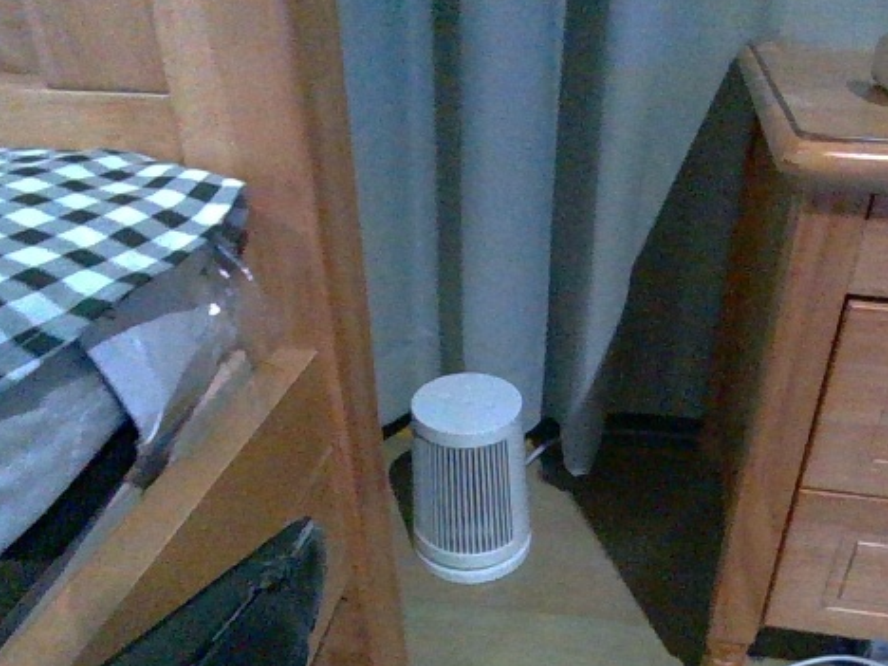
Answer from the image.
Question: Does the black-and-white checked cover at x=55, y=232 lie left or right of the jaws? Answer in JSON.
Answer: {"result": "left"}

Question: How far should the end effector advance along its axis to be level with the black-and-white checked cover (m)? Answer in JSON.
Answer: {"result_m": 0.18}

